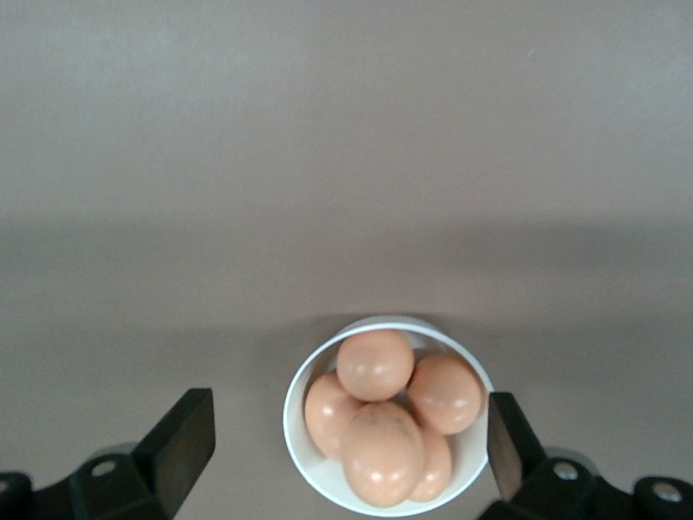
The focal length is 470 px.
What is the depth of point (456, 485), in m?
0.267
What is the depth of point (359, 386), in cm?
24.6
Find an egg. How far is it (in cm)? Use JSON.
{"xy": [374, 364], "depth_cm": 24.3}
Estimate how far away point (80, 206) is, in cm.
28.0
